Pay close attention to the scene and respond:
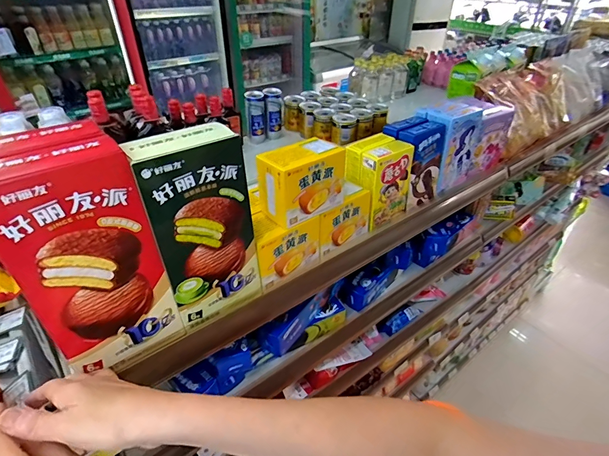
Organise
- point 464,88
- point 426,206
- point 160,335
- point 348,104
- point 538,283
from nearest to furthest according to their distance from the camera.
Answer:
point 160,335, point 426,206, point 464,88, point 348,104, point 538,283

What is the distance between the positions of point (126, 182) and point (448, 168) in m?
0.583

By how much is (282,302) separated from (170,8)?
7.034ft

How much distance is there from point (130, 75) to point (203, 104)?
133.2cm

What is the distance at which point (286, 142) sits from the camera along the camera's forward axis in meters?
1.074

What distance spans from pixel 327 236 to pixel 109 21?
1.857 meters

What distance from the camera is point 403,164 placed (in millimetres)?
595

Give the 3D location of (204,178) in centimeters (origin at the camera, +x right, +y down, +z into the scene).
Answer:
(-10.3, -5.1, 36.9)

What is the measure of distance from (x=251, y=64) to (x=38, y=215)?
2.667 meters

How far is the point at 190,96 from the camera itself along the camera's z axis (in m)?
2.358

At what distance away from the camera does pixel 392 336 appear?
850 mm

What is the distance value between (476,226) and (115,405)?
92.1cm

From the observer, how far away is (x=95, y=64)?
1.817m

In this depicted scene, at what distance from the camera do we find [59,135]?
34.3cm

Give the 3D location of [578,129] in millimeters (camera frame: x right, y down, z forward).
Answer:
(832, -299, 1094)

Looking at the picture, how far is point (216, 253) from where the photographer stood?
420 mm

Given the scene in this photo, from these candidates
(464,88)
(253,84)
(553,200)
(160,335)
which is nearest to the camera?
(160,335)

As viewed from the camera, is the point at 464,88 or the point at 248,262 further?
the point at 464,88

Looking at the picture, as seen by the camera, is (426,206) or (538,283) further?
(538,283)

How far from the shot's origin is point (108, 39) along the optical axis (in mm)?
1794

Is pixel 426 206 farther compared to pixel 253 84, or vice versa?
pixel 253 84

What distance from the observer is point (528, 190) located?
1046mm

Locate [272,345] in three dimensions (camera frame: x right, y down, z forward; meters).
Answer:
(-0.051, 0.191, 0.584)
